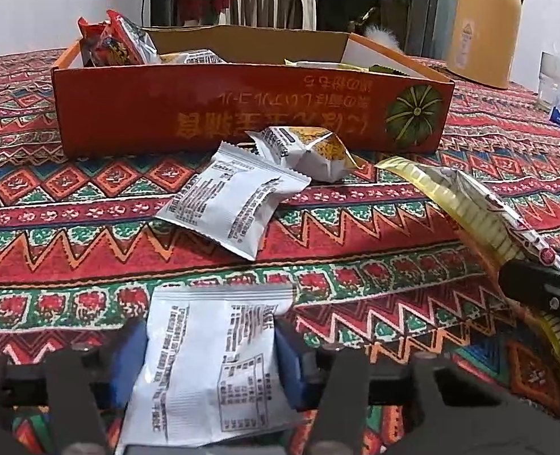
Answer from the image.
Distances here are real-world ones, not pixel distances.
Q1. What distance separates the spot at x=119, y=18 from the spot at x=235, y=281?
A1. 0.210 m

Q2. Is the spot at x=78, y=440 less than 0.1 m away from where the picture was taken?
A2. yes

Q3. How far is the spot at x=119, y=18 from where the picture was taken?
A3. 0.266 m

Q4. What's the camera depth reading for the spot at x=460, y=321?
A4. 0.200 m

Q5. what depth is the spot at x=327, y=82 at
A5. 0.310 m

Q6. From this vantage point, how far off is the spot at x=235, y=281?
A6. 0.206 m

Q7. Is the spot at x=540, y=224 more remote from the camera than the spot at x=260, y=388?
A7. yes

